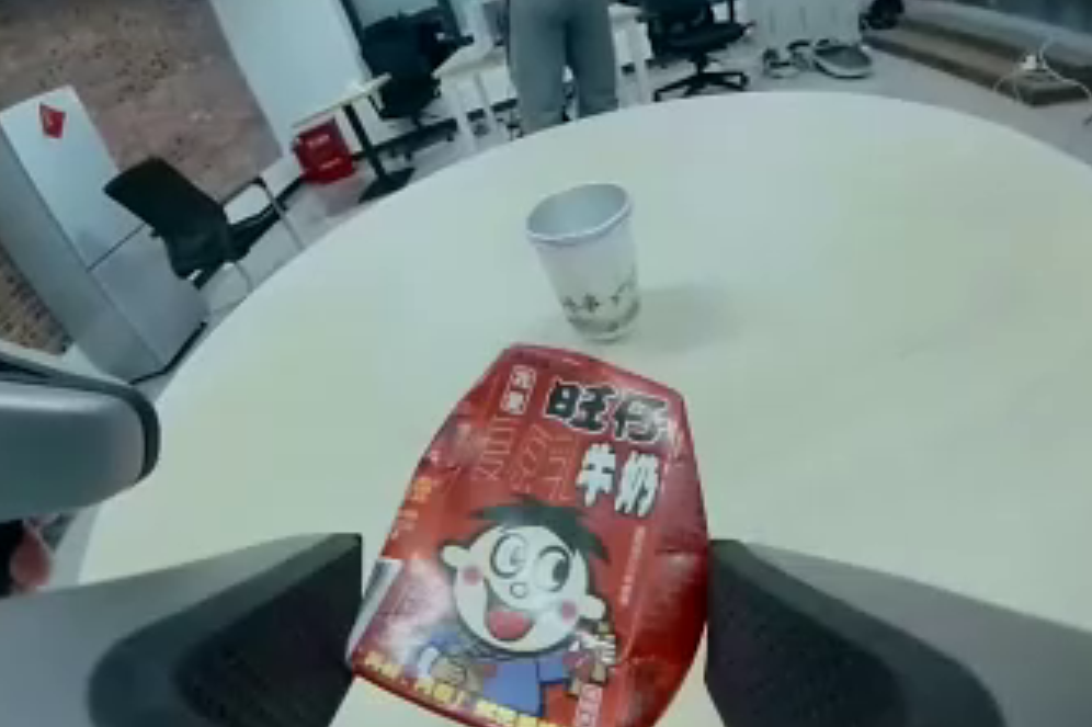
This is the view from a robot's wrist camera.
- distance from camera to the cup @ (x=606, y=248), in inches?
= 12
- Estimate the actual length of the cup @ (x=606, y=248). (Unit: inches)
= 4
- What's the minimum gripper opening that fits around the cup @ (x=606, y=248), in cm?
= 5
